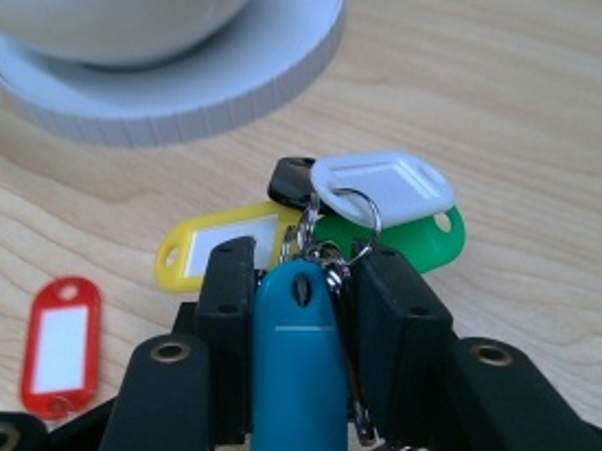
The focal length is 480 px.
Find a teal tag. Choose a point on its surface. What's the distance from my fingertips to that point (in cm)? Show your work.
Where the fingertips would meet: pixel (301, 290), depth ≈ 11.2 cm
Teal tag: pixel (298, 384), depth ≈ 8.3 cm
Ahead = object depth − fingertip depth = 8.3 − 11.2 = -2.9 cm
Right of the fingertips ≈ -0.3 cm
Down from the fingertips ≈ 1.5 cm
Straight-line distance = √(ahead² + right² + down²) = √((-2.9)² + (-0.3)² + 1.5²) = 3.3 cm
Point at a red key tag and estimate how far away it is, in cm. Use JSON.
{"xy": [62, 342], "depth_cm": 14.4}
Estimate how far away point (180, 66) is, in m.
0.191
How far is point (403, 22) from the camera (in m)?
0.219
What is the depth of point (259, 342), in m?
0.083
